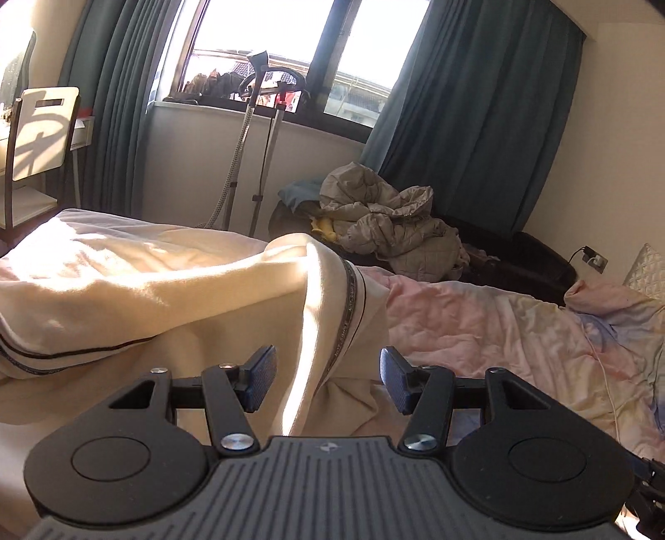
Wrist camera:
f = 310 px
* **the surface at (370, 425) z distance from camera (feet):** 1.1
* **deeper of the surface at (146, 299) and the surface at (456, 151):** surface at (456, 151)
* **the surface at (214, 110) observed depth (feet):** 4.5
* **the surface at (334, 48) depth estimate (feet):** 4.6
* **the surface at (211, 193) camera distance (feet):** 5.2
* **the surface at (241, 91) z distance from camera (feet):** 4.1
